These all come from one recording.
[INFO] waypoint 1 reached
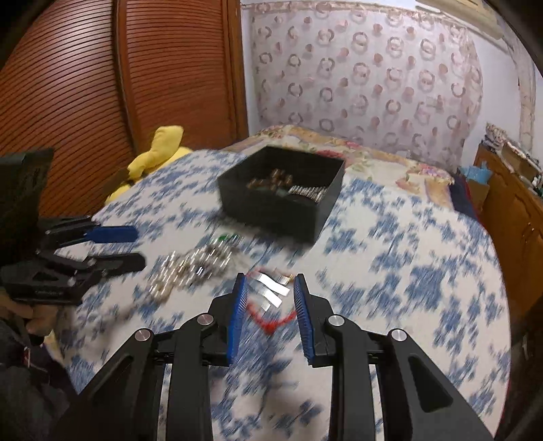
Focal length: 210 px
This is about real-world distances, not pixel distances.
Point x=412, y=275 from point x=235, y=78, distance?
141.4 cm
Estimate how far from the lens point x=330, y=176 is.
29.2 cm
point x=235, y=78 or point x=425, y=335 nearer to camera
Point x=425, y=335
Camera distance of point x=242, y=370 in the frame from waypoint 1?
13.4 cm
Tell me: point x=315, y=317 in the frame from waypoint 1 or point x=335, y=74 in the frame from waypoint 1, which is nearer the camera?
Point x=315, y=317 in the frame from waypoint 1
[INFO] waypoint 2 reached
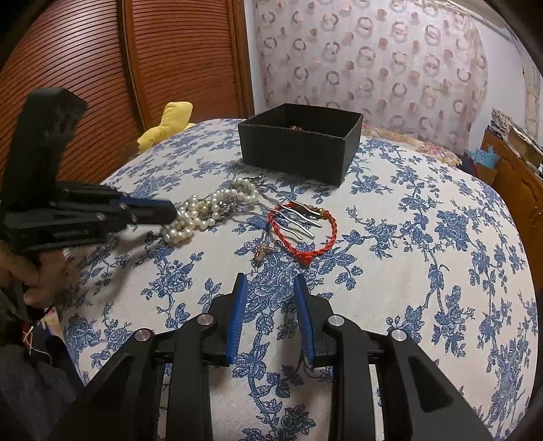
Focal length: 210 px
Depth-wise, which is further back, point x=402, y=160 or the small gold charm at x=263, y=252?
Point x=402, y=160
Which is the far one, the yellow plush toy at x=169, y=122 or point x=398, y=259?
The yellow plush toy at x=169, y=122
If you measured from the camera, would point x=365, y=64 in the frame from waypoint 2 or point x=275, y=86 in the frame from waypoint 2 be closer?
Point x=365, y=64 in the frame from waypoint 2
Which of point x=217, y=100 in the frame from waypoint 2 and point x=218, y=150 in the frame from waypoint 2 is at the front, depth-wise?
Point x=218, y=150 in the frame from waypoint 2
